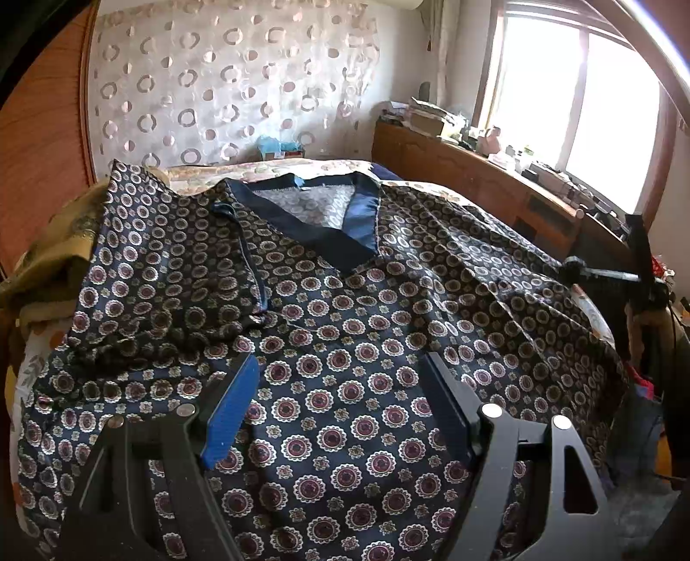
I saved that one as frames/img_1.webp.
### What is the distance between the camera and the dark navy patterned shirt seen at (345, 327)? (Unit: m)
about 0.184 metres

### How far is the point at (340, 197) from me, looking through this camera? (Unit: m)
about 0.357 metres

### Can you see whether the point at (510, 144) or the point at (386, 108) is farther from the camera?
the point at (386, 108)

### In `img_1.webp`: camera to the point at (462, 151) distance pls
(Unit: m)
about 1.373 metres

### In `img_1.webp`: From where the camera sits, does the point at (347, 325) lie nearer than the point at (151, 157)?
yes

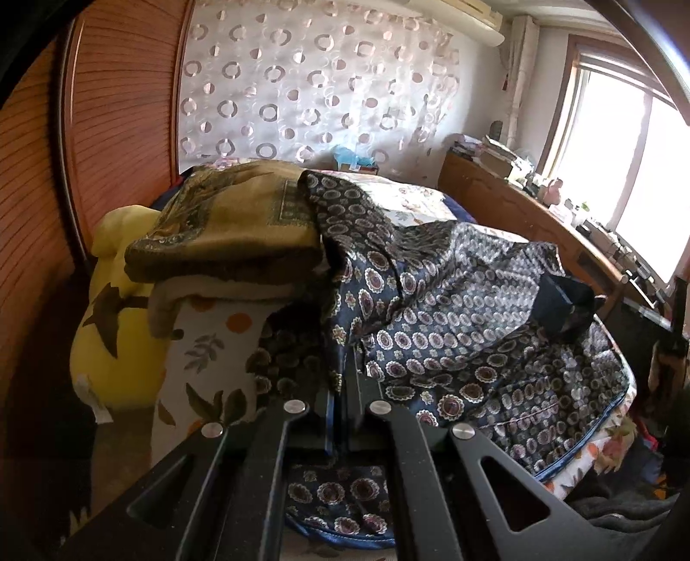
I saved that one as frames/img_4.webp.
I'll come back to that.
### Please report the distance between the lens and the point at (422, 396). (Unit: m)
about 0.148 metres

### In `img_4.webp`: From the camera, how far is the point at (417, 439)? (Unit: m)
about 0.063 metres

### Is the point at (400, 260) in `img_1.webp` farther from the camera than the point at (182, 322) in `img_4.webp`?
yes

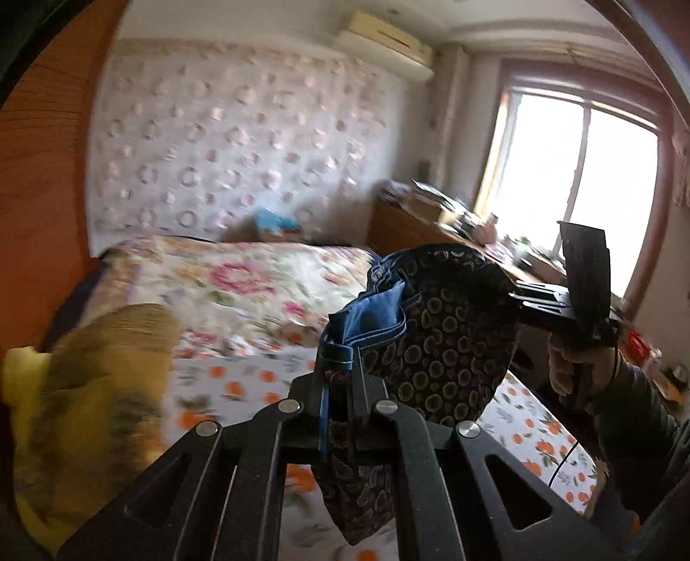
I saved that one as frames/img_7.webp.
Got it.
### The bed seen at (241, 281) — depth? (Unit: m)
about 0.983 metres

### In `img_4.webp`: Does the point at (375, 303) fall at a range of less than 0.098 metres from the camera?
no

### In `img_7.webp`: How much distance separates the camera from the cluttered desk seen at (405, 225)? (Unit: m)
about 1.972 metres

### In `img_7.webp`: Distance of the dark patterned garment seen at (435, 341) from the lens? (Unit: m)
about 0.177 metres

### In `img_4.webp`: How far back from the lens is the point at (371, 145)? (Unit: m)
about 1.938 metres

